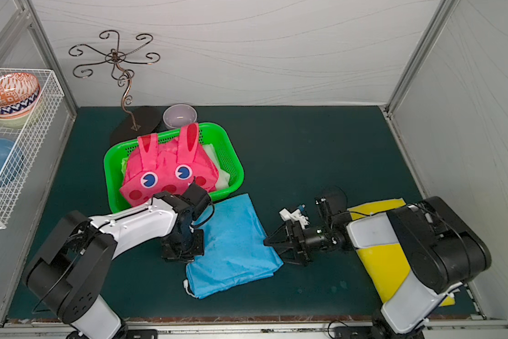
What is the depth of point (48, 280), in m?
0.460
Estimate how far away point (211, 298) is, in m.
0.824
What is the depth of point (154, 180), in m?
0.955
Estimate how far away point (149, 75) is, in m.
1.166
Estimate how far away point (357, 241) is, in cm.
69.7
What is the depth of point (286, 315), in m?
0.797
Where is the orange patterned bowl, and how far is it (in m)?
(7, 95), 0.747 m
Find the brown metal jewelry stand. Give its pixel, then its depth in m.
(117, 59), 0.923 m
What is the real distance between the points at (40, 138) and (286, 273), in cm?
66.9
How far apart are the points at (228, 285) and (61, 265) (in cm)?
46.5
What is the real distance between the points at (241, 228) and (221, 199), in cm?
10.2
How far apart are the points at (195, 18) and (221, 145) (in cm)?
38.8
